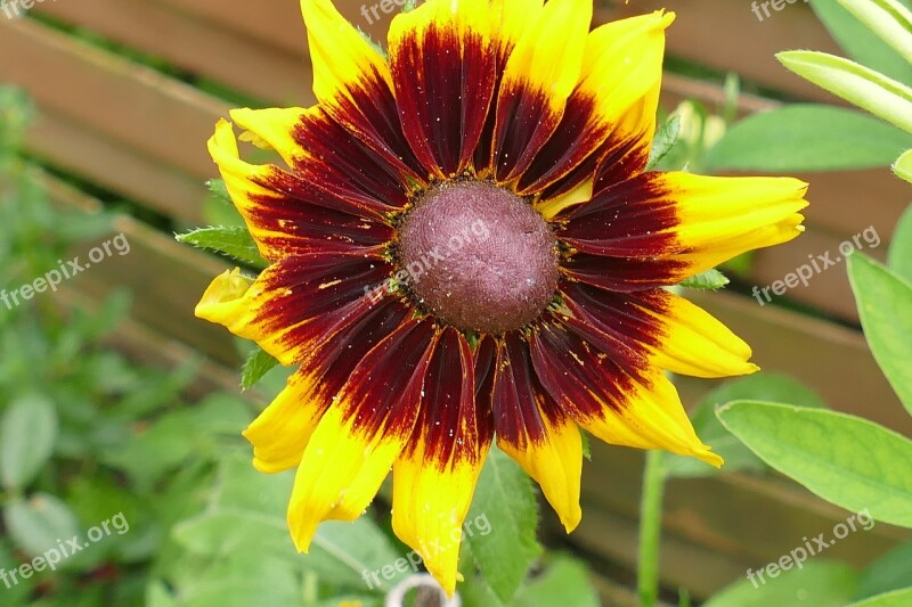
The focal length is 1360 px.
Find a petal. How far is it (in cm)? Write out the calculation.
Pixel: (442, 461)
Endpoints: (429, 571), (456, 331)
Size in pixels = √((456 - 429)² + (571 - 331)²) = 242 px
True size ≈ 4.0 cm
Depth = focal length × true size / size in pixels = 1360 × 4.0 / 242 = 22.5 cm
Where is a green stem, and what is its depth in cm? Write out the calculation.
Pixel: (651, 527)
Endpoints: (646, 606), (654, 451)
Size in pixels = √((654 - 646)² + (606 - 451)²) = 155 px
True size ≈ 3.4 cm
Depth = focal length × true size / size in pixels = 1360 × 3.4 / 155 = 29.8 cm
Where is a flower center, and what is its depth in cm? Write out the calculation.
Pixel: (478, 256)
Endpoints: (408, 214), (550, 301)
Size in pixels = √((550 - 408)² + (301 - 214)²) = 167 px
True size ≈ 2.8 cm
Depth = focal length × true size / size in pixels = 1360 × 2.8 / 167 = 22.8 cm
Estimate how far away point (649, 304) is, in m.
0.225
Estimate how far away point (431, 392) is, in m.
0.229
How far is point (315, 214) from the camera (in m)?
0.227
